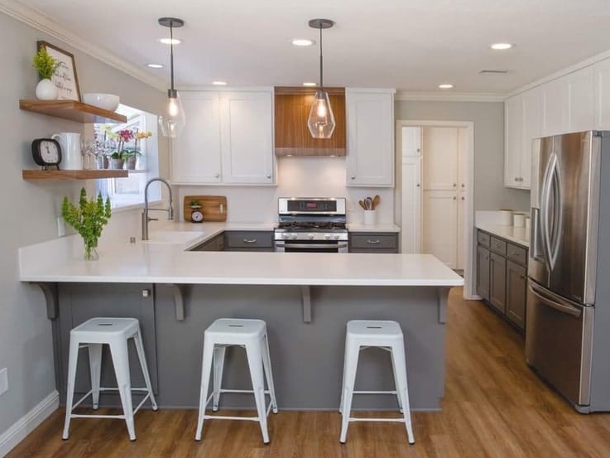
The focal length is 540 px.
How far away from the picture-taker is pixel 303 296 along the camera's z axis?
279 centimetres

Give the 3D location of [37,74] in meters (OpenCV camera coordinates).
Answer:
(-1.38, -0.80, 2.76)

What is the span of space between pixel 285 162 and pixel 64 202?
2734 millimetres

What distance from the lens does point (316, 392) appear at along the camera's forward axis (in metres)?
2.93

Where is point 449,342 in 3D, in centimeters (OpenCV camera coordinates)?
(113, 88, 418)

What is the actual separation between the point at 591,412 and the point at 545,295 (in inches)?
28.6

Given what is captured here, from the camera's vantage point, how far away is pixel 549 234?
10.1ft

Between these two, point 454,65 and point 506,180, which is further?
point 506,180

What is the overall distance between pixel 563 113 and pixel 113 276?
3.25 m

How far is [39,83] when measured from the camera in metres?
2.65

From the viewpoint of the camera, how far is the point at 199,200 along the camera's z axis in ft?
17.4

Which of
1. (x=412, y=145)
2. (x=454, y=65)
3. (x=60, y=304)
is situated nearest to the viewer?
(x=60, y=304)

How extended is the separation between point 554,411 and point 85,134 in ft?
10.4

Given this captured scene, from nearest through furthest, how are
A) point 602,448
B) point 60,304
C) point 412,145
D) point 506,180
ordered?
point 602,448 < point 60,304 < point 506,180 < point 412,145

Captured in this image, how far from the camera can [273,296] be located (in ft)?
9.50

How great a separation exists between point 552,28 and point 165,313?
102 inches

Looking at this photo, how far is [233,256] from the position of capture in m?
3.20

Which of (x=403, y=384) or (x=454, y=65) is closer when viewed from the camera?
(x=403, y=384)

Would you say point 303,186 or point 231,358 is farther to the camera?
point 303,186

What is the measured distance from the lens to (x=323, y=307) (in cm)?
289

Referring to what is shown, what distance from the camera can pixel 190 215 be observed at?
5.26 metres

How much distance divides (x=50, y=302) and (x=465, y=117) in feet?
13.6

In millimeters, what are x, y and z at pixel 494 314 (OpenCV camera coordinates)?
(1756, 791, 4988)
